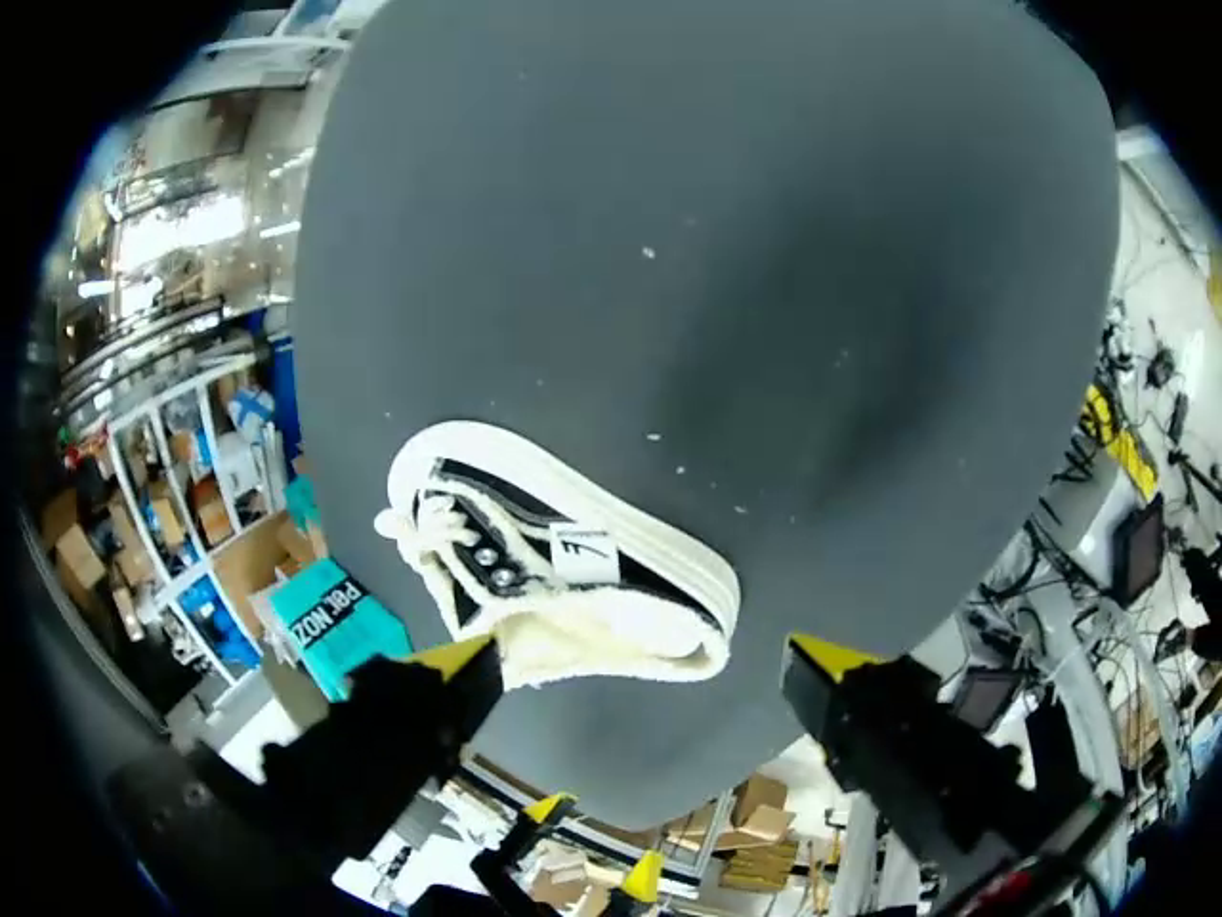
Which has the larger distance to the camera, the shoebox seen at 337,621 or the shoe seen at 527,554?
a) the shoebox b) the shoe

a) the shoebox

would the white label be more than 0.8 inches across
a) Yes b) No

a) Yes

